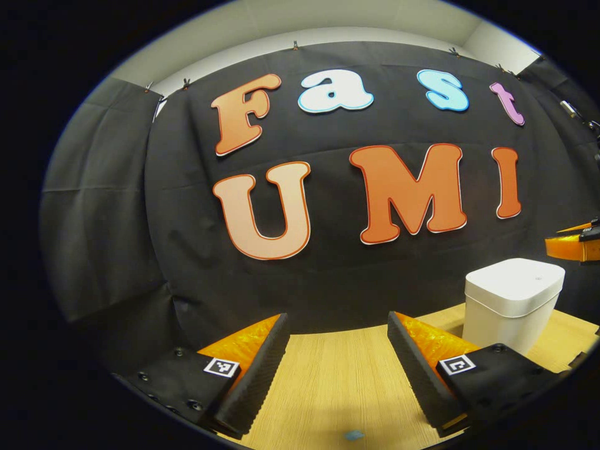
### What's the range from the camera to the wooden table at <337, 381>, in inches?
It's roughly 13.4 inches from the lens.

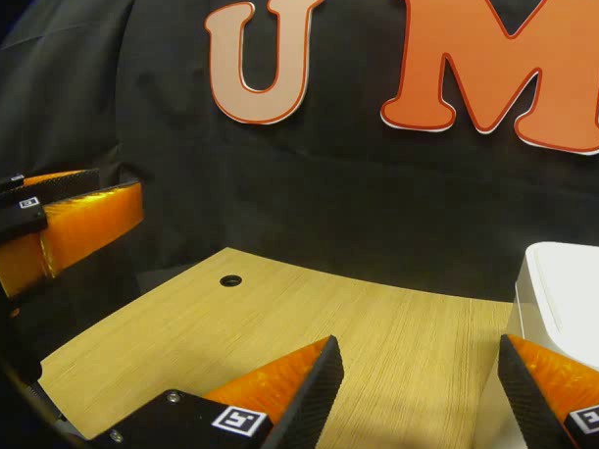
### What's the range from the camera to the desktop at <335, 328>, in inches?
It's roughly 22.4 inches from the lens.

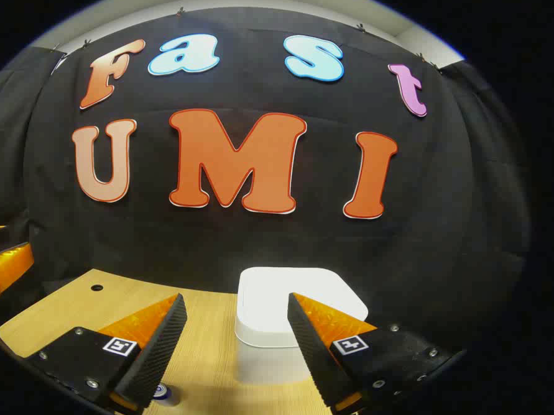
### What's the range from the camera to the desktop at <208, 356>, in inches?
It's roughly 13.0 inches from the lens.

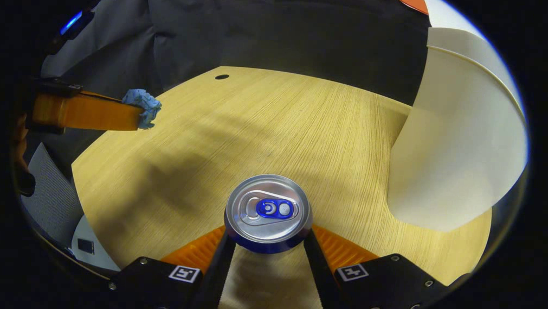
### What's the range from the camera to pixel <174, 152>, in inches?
It's roughly 10.7 inches from the lens.

